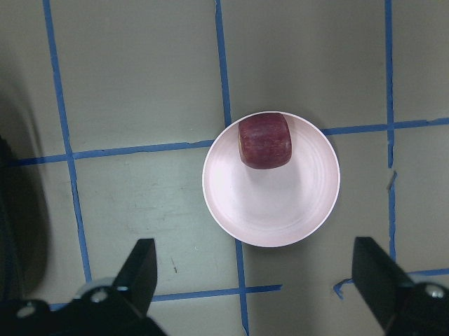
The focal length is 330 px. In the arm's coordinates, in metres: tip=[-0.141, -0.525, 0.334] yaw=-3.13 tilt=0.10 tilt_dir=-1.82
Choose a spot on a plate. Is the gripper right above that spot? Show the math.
Plate: pixel (274, 210)
Spot straight below the gripper: (237, 168)
Gap right in the image ≈ 0.056 m
Gap up in the image ≈ -0.065 m
Image right, in the arm's axes = (cos(yaw), sin(yaw)) = (cos(-3.13), sin(-3.13)) = (-1.000, -0.012)
Image up, in the arm's axes = (-sin(yaw), cos(yaw)) = (0.012, -1.000)
Move = gap right × image right + gap up × image up = 0.056 × (-1.000, -0.012) + (-0.065) × (0.012, -1.000) = (-0.057, 0.064) m
Target = tip + move = (-0.141, -0.525) + (-0.057, 0.064) = (-0.198, -0.461) m
Length of the move = √((-0.057)² + 0.064²) = 0.086 m
Lined up (within 0.02 m)? 0.086 ≥ 0.02, so no
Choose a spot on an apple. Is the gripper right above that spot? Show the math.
Apple: pixel (264, 141)
Spot straight below the gripper: (237, 168)
Gap right in the image ≈ 0.031 m
Gap up in the image ≈ 0.043 m
Image right, in the arm's axes = (cos(yaw), sin(yaw)) = (cos(-3.13), sin(-3.13)) = (-1.000, -0.012)
Image up, in the arm's axes = (-sin(yaw), cos(yaw)) = (0.012, -1.000)
Move = gap right × image right + gap up × image up = 0.031 × (-1.000, -0.012) + 0.043 × (0.012, -1.000) = (-0.030, -0.043) m
Target = tip + move = (-0.141, -0.525) + (-0.030, -0.043) = (-0.171, -0.568) m
Length of the move = √((-0.030)² + (-0.043)²) = 0.052 m
Lined up (within 0.02 m)? 0.052 ≥ 0.02, so no
